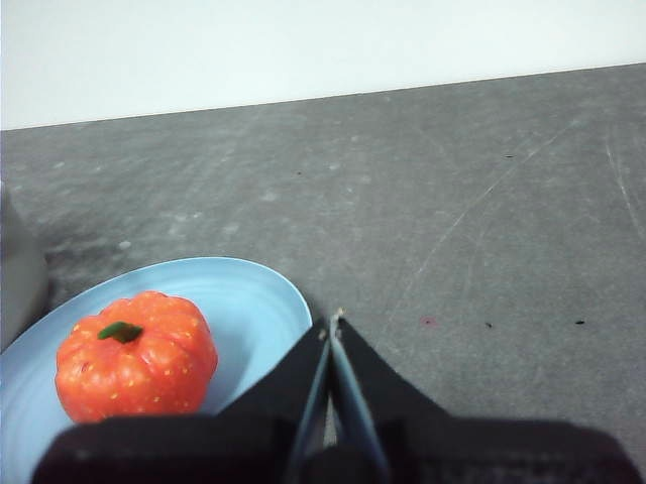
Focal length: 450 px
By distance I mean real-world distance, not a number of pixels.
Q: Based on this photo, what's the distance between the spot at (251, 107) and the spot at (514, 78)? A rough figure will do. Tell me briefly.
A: Close to 41 centimetres.
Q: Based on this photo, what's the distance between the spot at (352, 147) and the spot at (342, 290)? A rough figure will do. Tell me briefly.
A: Close to 27 centimetres.
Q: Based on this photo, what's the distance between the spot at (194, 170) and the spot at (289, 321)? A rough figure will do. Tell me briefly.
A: Close to 33 centimetres.
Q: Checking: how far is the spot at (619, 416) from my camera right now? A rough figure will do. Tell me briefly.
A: 22 centimetres.
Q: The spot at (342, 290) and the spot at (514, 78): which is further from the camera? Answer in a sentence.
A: My answer is the spot at (514, 78).
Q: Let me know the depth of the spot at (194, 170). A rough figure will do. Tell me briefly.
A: Roughly 56 centimetres from the viewpoint.
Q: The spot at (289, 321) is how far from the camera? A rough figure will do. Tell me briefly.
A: Roughly 30 centimetres.
